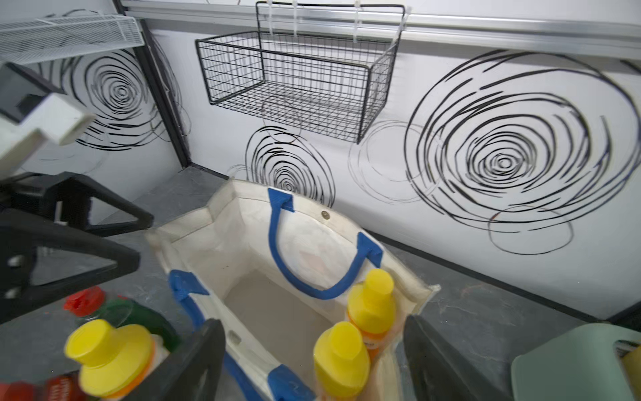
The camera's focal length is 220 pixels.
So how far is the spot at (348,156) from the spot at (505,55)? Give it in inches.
12.1 in.

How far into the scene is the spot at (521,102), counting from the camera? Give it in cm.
34.0 cm.

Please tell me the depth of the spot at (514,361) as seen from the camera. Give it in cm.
36.9 cm.

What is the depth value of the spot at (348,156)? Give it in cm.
54.1 cm.

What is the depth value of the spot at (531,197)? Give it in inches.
15.8 in.

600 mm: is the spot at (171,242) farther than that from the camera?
No.

